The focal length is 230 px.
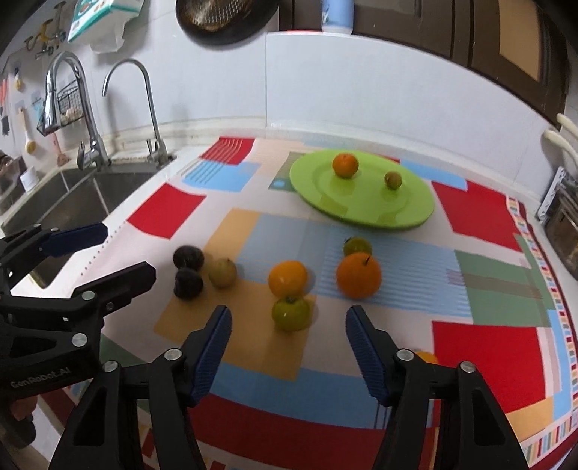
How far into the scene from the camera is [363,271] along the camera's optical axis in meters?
0.18

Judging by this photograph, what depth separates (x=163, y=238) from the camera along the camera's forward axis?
0.25 meters

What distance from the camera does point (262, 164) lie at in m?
0.39

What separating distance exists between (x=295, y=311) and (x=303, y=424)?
8.4cm

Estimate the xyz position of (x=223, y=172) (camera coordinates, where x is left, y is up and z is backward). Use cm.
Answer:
(11.0, 10.7, -37.3)

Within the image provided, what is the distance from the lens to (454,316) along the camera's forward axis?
0.17m

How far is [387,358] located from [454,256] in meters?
0.24

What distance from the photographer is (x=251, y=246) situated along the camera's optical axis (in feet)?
0.80

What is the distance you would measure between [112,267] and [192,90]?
0.42m

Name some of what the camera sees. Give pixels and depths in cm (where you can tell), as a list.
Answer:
- pan (225, 15)
- green plate (416, 210): 27.8 cm
- small brownish fruit (392, 180): 32.1 cm

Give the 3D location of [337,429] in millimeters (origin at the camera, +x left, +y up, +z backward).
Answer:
(-33, -131, -113)

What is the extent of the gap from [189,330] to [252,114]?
427 mm

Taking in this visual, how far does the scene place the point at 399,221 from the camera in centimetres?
25.4

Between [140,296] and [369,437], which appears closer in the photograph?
[369,437]

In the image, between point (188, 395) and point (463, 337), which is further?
point (463, 337)

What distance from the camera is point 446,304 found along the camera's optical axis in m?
0.19

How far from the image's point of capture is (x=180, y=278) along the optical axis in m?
0.18

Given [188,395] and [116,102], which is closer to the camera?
[188,395]
